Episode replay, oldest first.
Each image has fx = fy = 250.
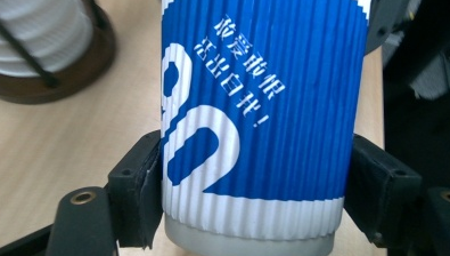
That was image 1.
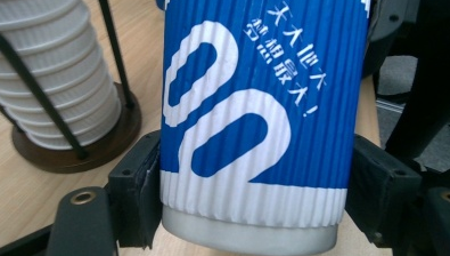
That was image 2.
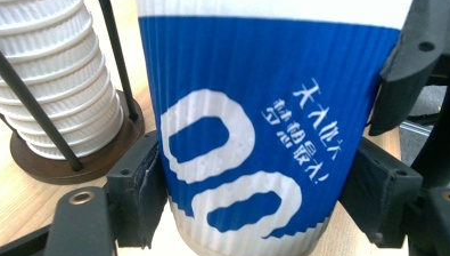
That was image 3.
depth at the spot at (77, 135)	18 centimeters
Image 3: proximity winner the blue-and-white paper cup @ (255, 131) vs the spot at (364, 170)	the blue-and-white paper cup @ (255, 131)
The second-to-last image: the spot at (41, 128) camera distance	18 centimeters
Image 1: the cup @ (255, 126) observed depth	6 centimeters
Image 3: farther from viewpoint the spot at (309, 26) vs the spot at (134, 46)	the spot at (134, 46)
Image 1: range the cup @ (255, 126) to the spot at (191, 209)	3 centimeters
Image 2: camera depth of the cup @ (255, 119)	6 centimeters
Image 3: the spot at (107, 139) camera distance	20 centimeters
